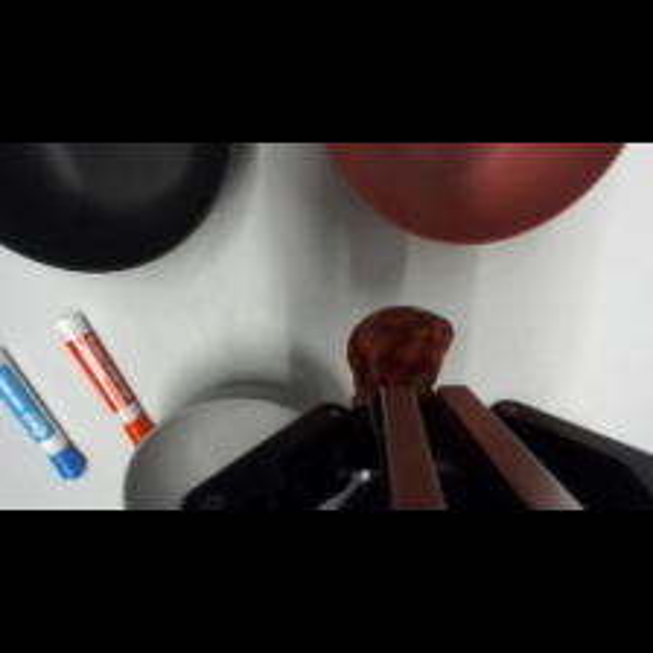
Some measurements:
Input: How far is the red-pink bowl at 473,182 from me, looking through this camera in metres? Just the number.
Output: 0.243
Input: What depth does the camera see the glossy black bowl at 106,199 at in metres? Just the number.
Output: 0.246
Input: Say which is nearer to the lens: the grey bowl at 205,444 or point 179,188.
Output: point 179,188
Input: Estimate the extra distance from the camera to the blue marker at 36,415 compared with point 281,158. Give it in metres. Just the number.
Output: 0.040
